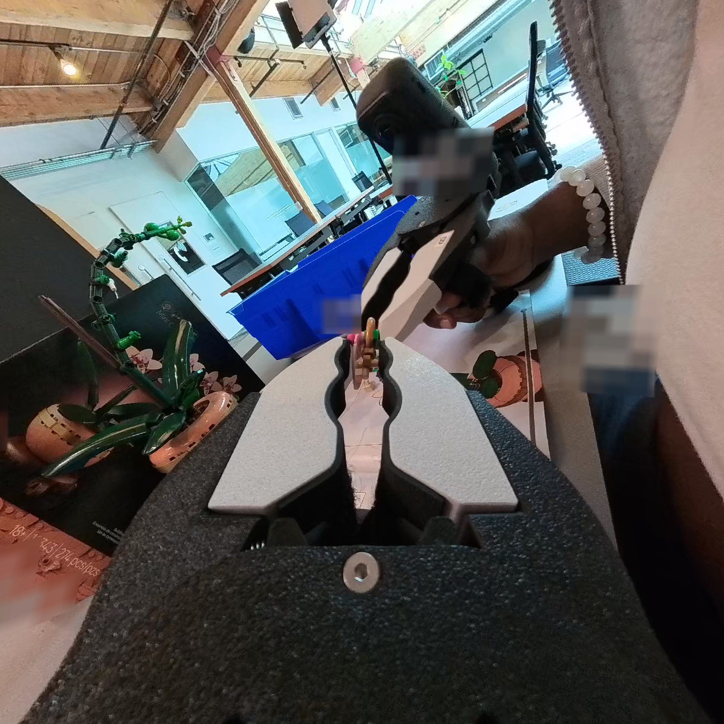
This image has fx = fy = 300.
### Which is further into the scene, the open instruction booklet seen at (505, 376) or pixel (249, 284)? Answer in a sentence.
From the camera's viewpoint, the farther of the open instruction booklet seen at (505, 376) and pixel (249, 284) is pixel (249, 284).

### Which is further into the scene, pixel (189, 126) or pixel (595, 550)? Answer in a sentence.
From the camera's viewpoint, the farther of pixel (189, 126) and pixel (595, 550) is pixel (189, 126).

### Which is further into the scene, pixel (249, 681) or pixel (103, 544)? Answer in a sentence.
From the camera's viewpoint, the farther of pixel (249, 681) and pixel (103, 544) is pixel (103, 544).

